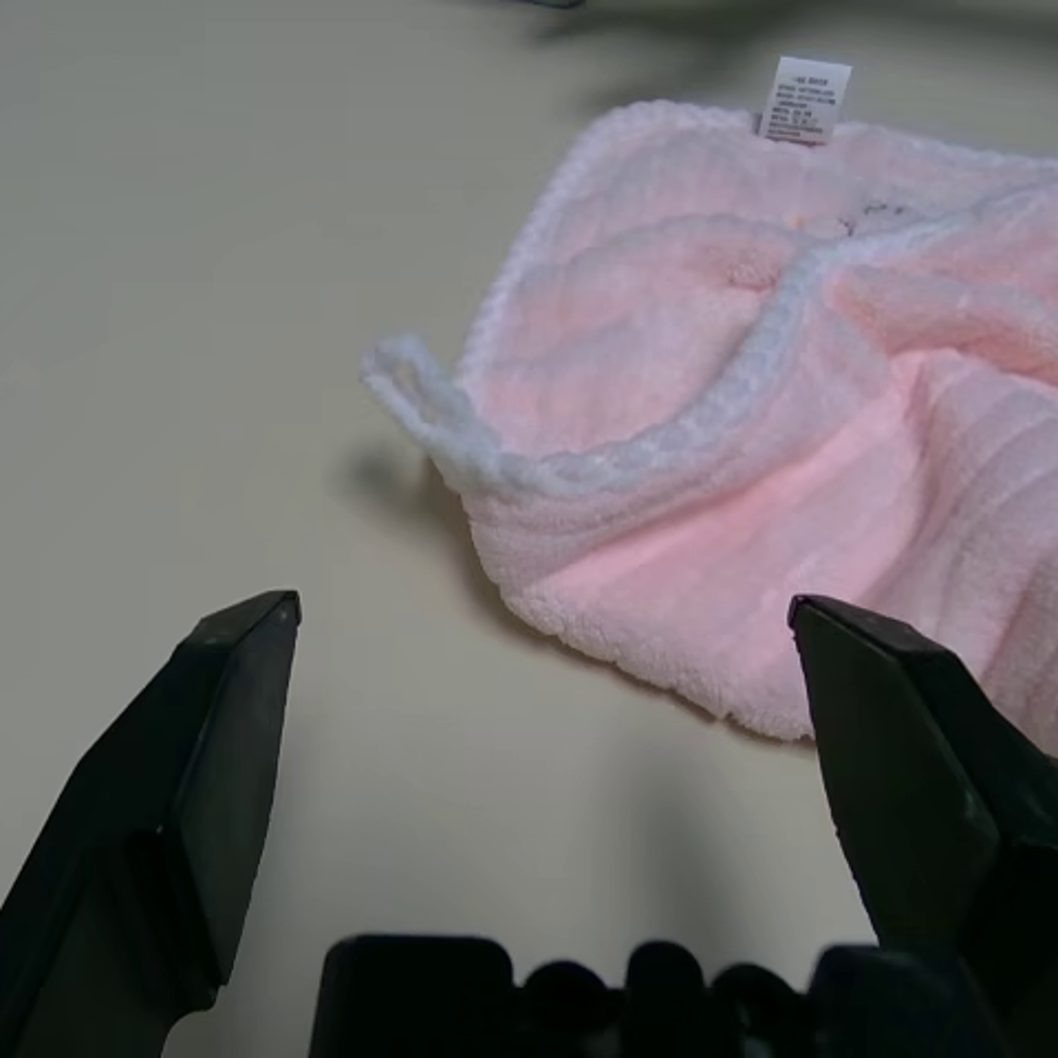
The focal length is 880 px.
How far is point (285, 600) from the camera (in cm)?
11.8
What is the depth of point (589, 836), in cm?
16.4
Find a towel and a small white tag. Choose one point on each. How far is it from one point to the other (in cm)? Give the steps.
Towel: at (856, 369), depth ≈ 23.0 cm
Small white tag: at (807, 89), depth ≈ 31.1 cm
Gap in the image plane ≈ 11.9 cm
Depth gap = 31.1 − 23.0 = 8.1 cm
Straight-line distance = √(gap in the image plane² + depth gap²) = √(11.9² + 8.1²) = 14.4 cm
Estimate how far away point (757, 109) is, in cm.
34.3
